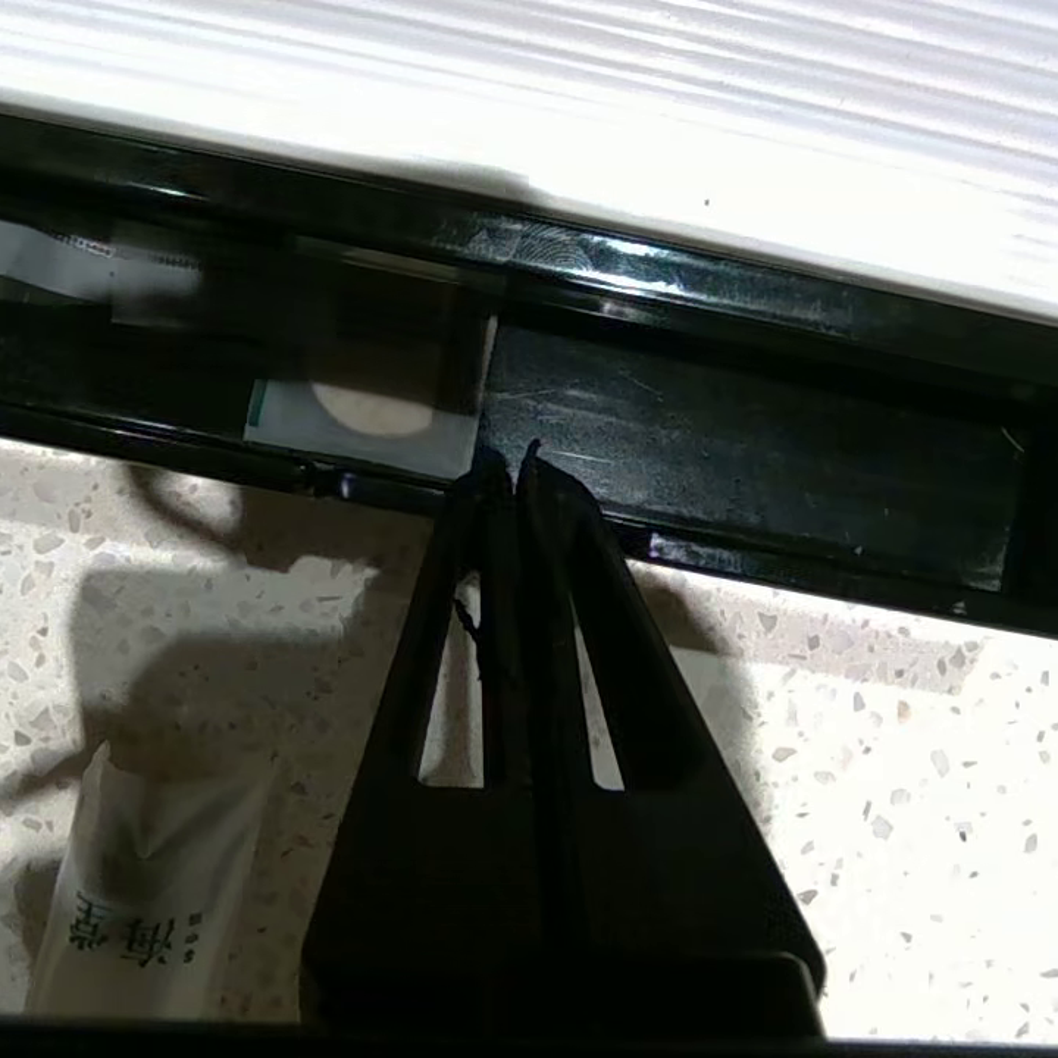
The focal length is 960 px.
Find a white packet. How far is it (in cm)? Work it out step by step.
Position in the image: (163, 835)
Opposite edges: (58, 870), (235, 913)
Span in pixels = √((235 - 58)² + (913 - 870)²) = 182 px
Actual span ≈ 3.1 cm
Distance = focal length · actual span / span in pixels = 960 · 3.1 / 182 = 16.4 cm
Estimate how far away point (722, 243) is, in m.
0.112
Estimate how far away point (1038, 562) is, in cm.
15.7
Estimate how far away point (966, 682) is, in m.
0.178
